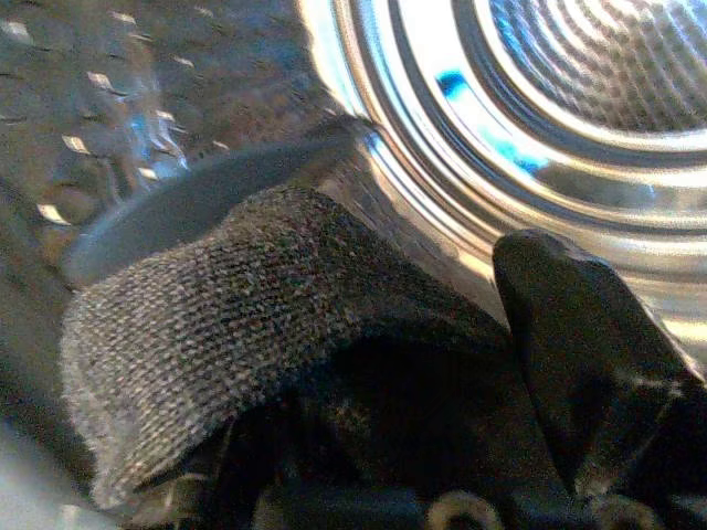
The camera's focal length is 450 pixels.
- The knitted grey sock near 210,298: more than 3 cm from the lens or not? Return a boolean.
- true
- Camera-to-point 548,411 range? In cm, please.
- 7.1 cm
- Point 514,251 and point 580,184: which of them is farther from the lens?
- point 580,184
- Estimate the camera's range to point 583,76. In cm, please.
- 38.8 cm
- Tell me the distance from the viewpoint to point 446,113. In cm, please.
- 43.1 cm
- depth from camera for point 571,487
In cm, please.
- 6.0 cm
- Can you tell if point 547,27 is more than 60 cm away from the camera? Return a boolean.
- false
